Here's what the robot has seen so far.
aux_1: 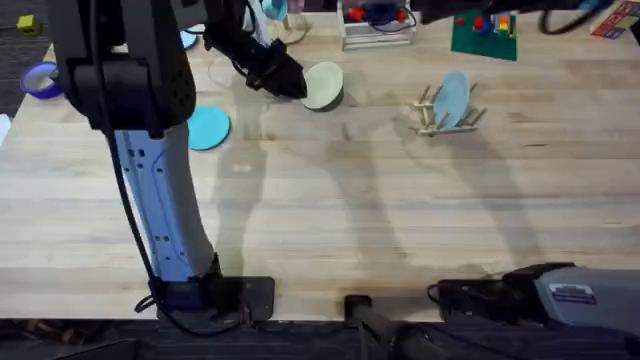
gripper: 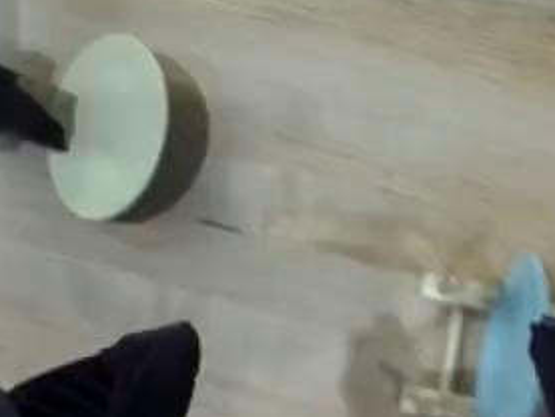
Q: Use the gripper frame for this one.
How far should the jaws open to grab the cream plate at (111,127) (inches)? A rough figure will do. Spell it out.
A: Four inches.
